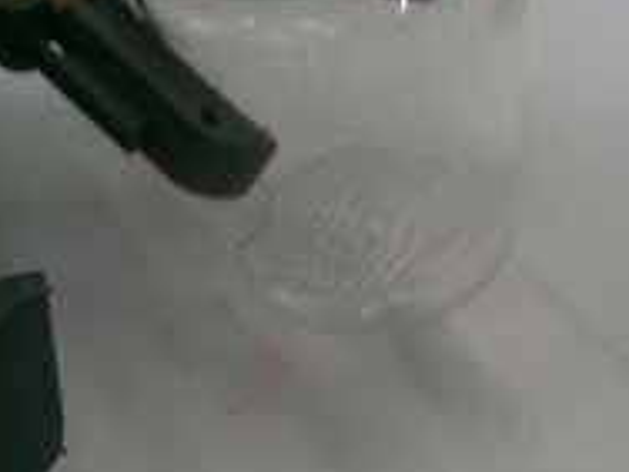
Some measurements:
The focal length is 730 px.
I need to know if the spot at pixel (470, 470) is closer than 40 centimetres to the camera.
yes

Out of the spot at pixel (450, 433) and the spot at pixel (557, 95), which one is the farther away?
the spot at pixel (557, 95)

I'm wondering how far the spot at pixel (399, 396) is from the spot at pixel (557, 95). No need to be exact.
16 centimetres

